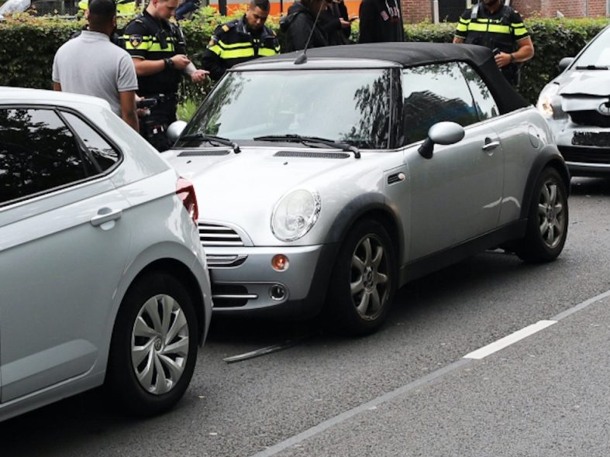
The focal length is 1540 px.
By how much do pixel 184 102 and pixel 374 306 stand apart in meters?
7.94

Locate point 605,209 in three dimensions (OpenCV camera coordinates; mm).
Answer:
(2505, -168, 13327)

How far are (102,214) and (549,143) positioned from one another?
479cm

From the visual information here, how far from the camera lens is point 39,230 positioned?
597cm

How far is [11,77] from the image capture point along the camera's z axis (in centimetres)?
1501

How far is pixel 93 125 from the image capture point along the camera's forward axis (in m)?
6.64

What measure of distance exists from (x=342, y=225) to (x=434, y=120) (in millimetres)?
1441

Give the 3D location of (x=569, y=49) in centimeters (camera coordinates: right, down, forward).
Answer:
(351, -240, 2106)

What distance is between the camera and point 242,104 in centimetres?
944

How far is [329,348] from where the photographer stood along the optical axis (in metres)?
8.23

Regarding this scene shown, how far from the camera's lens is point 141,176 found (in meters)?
6.72

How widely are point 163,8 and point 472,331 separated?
13.7 feet

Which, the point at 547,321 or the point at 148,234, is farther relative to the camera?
the point at 547,321

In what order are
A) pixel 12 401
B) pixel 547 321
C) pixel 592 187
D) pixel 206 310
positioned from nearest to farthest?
1. pixel 12 401
2. pixel 206 310
3. pixel 547 321
4. pixel 592 187

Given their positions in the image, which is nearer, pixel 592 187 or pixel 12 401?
pixel 12 401

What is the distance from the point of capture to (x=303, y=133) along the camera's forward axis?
9100 mm

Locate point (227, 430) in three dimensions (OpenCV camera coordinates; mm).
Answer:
(-334, 859, 6622)

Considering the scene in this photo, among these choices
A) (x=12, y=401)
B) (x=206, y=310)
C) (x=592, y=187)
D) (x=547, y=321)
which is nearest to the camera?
(x=12, y=401)

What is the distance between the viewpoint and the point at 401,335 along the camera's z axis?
855 centimetres

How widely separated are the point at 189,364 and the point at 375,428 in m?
0.89

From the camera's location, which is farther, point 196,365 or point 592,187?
point 592,187

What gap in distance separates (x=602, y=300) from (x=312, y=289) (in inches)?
85.3

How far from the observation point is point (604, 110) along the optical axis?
13.8 metres
